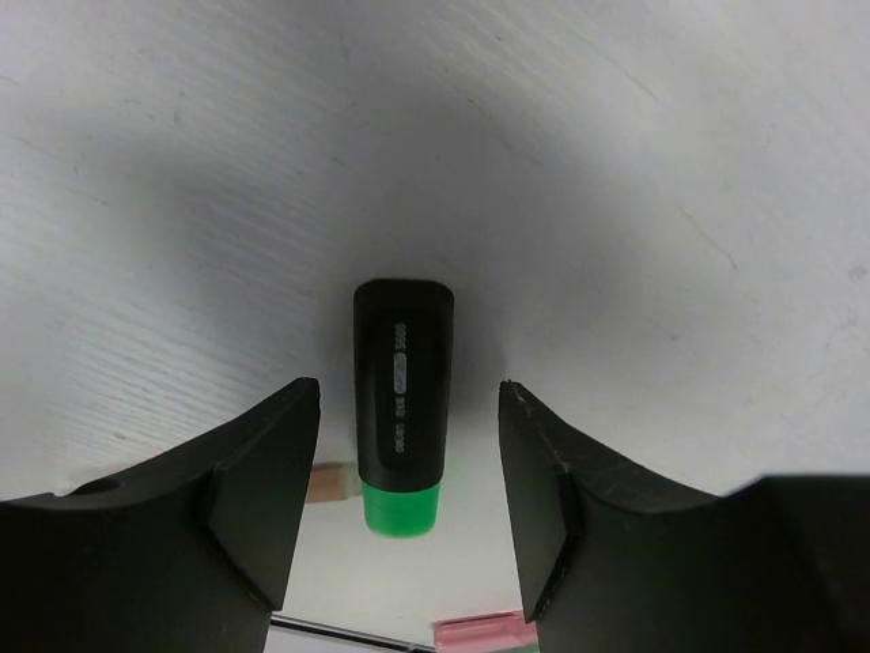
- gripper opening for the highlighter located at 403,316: 25 mm.
